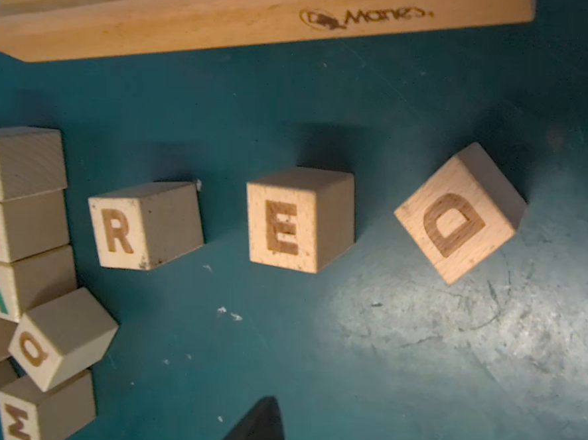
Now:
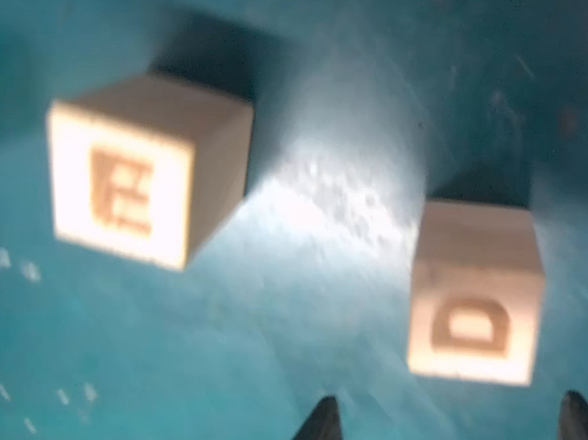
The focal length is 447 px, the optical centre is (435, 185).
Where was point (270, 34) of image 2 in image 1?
[359, 127]
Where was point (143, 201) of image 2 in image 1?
[293, 229]
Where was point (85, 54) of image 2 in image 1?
[264, 165]
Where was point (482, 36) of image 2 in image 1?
[482, 94]
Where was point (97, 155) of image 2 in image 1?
[268, 204]
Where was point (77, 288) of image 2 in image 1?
[261, 325]
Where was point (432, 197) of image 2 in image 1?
hidden
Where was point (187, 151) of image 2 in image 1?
[312, 196]
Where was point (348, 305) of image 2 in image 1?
[431, 312]
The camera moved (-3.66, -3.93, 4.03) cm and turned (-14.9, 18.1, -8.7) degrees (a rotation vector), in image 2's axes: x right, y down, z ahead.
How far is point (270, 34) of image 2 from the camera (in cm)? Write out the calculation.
Match in image 1: (359, 127)
Lens distortion: small, but non-square pixels can throw off triangulation
Depth by eye ≈ 11.3 cm
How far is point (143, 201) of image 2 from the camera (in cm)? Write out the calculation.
Match in image 1: (293, 229)
Lens distortion: small
With the camera's turn undone = (293, 229) rotated by (14.9, -18.1, 8.7) degrees = (113, 70)
Disparity in y = 70 - 201 = -131 px
Pixels from centre = 70 - 185 = -115 px
Depth = (focal length · move down - pixels from centre · move ahead) / disparity = (447 · (-3.93) - (-115) · 4.03) / (-131) = (-1756.71 - (-463.45)) / (-131) = -1293.26 / (-131) = 9.9 cm
